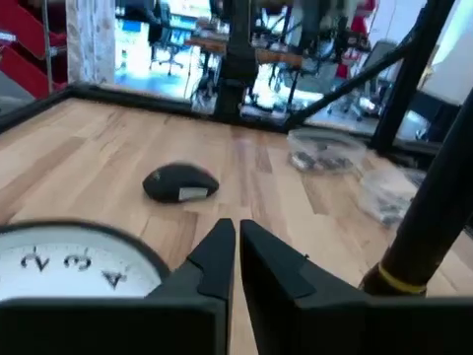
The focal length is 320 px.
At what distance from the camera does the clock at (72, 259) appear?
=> 11.0 inches.
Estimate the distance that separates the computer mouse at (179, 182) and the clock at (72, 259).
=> 7.0 inches.
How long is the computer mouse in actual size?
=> 4.1 inches.
